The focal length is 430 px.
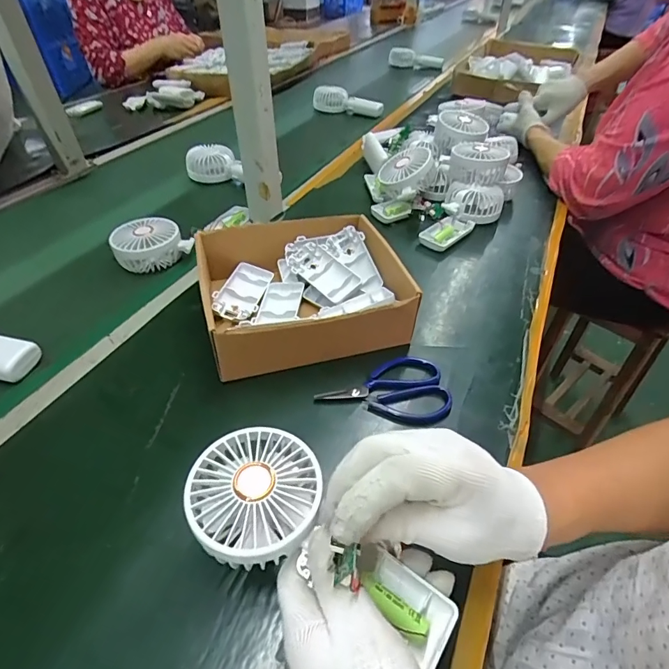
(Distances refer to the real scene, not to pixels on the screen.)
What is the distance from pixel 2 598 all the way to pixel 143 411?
16.3cm

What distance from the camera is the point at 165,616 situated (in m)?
0.288

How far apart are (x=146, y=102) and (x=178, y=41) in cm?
35.1

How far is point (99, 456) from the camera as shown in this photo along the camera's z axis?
1.196 ft

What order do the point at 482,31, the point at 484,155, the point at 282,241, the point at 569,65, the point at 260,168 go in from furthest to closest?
1. the point at 482,31
2. the point at 569,65
3. the point at 484,155
4. the point at 260,168
5. the point at 282,241

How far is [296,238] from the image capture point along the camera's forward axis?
1.771ft

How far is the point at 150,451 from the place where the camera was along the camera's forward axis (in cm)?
37.3

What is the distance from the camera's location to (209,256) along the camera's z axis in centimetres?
50.8

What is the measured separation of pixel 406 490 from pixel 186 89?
45.56 inches

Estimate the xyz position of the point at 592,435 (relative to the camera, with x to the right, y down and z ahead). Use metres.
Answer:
(0.630, 0.247, 1.055)

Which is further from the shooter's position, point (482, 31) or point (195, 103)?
point (482, 31)

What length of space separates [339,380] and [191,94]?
958 mm

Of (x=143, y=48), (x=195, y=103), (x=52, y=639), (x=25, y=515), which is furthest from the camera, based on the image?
(x=143, y=48)

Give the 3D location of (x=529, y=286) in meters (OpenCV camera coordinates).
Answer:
(0.254, -0.062, 0.563)

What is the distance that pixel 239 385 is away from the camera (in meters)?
0.425

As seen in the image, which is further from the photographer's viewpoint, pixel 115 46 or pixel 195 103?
pixel 115 46

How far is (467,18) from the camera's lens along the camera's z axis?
2.118 metres

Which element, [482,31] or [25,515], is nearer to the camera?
[25,515]

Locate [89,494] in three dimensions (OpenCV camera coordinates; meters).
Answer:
(-0.193, 0.126, 0.340)

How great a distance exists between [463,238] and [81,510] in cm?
56.1

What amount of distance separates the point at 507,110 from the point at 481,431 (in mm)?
802

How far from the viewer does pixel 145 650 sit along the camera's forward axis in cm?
27.4

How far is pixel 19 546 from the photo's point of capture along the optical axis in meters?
0.309
